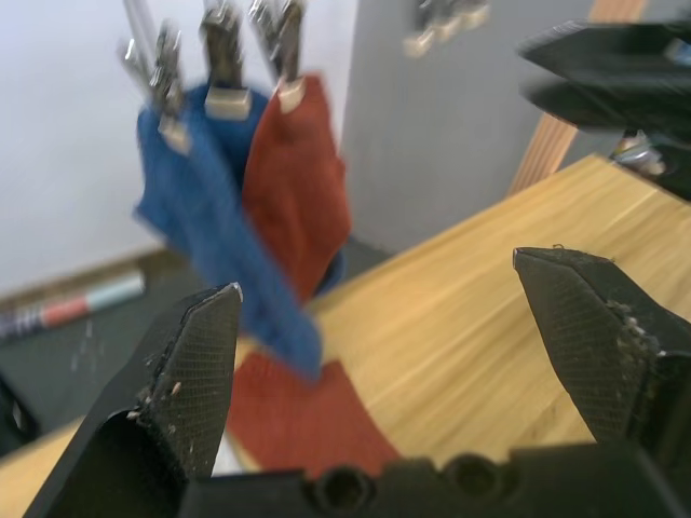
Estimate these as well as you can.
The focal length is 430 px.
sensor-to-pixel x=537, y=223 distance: 469 millimetres
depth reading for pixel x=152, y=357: 69 millimetres
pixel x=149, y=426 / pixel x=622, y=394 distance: 73 millimetres
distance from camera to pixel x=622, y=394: 67 millimetres
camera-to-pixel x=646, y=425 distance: 63 millimetres
